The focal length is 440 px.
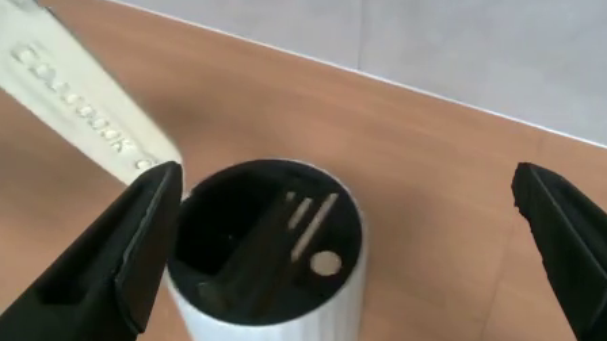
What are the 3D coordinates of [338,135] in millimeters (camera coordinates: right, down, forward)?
(54, -54, 688)

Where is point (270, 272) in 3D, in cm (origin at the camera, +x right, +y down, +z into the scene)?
(-2.2, 6.9, 30.0)

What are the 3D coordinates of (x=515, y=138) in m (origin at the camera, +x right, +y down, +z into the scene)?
(0.314, -0.047, 0.645)

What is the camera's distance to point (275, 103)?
751mm

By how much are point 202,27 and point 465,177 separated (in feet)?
1.933

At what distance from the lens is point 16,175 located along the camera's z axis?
0.667m

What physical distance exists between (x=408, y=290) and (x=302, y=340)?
0.756ft

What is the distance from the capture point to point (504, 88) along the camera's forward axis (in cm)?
63.1

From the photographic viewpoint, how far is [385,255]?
1.743 ft

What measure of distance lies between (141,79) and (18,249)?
37.9 cm

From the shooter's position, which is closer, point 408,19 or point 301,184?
point 301,184

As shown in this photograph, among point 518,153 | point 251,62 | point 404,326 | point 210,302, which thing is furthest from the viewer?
point 251,62

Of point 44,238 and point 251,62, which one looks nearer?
point 44,238

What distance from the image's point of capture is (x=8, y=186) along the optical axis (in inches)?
25.68

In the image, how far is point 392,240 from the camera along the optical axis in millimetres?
547

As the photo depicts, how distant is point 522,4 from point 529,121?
0.173 meters

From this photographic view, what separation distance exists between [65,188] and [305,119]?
368mm

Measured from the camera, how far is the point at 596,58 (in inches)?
21.29

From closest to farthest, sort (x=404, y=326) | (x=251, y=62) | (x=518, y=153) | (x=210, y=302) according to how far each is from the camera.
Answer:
(x=210, y=302) < (x=404, y=326) < (x=518, y=153) < (x=251, y=62)

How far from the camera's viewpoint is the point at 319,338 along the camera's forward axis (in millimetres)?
313

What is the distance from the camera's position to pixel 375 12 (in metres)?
0.665

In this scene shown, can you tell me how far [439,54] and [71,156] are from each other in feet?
1.894

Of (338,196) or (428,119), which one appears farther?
(428,119)
